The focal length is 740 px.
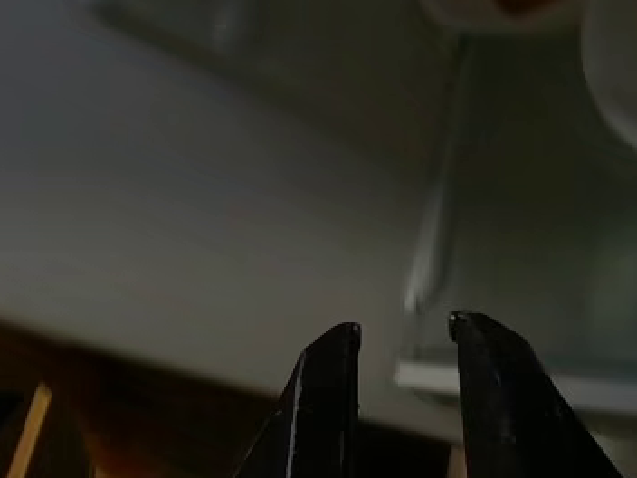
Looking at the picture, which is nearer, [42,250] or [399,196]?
[42,250]

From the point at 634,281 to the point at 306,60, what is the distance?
185 mm

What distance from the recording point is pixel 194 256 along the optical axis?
0.32 m

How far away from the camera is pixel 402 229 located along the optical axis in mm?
396

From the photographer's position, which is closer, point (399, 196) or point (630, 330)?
point (630, 330)

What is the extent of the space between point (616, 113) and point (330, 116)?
0.15 meters

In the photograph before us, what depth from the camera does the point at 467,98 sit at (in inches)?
16.02

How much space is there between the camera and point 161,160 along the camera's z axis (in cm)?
31.2

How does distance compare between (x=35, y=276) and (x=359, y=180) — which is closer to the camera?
(x=35, y=276)

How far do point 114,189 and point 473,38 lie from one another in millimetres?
228

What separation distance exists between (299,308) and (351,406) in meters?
0.27

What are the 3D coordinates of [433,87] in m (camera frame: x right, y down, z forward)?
(0.066, -0.086, 0.411)

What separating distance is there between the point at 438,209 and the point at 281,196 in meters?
0.10

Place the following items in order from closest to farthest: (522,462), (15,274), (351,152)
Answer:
(522,462), (15,274), (351,152)

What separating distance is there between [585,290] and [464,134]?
0.12 meters

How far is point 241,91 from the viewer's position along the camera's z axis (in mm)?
337

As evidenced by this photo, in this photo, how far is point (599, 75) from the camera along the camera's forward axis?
0.920 feet

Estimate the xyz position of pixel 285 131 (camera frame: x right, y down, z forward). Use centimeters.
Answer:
(-1.6, -5.2, 35.2)

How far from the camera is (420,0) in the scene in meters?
0.39

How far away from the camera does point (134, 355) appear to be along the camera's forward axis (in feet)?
1.00

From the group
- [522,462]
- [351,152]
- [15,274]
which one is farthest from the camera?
[351,152]

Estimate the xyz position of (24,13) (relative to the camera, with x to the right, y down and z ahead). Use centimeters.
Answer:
(-11.2, -8.6, 27.8)

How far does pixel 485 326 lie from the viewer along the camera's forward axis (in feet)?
0.33
